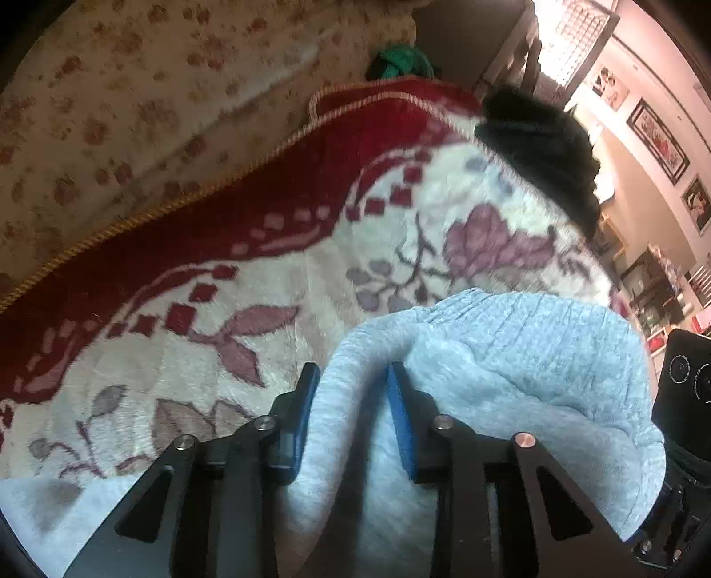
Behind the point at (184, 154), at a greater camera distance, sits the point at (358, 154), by 3 inches.
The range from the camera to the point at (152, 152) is 7 inches.
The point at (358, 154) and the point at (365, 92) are 5 inches apart.
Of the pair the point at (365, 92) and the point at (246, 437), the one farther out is the point at (365, 92).
